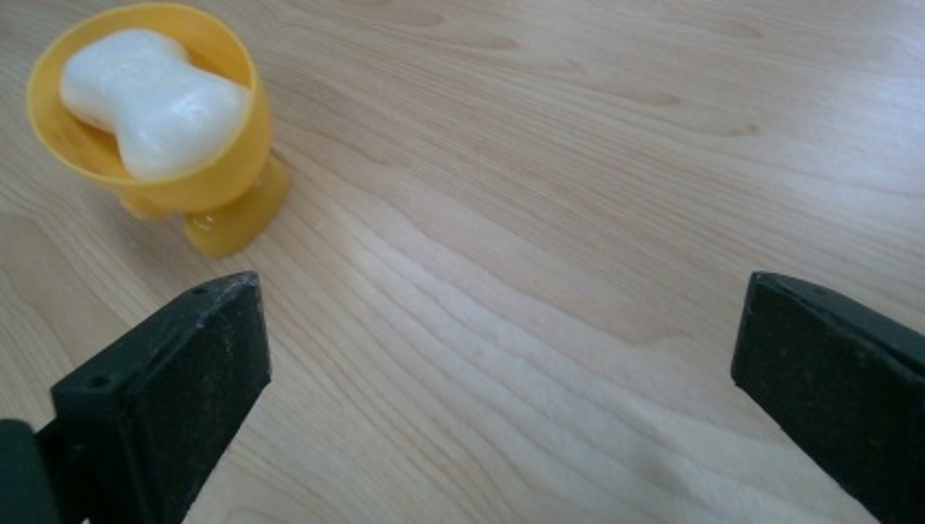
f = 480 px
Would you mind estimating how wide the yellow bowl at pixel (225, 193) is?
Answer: I'd estimate 11.2 centimetres.
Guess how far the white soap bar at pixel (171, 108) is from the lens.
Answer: 16.1 centimetres or so.
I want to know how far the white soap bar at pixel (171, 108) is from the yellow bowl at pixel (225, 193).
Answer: About 3.3 centimetres apart.
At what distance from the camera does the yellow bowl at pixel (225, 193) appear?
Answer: It's 17.0 centimetres away.
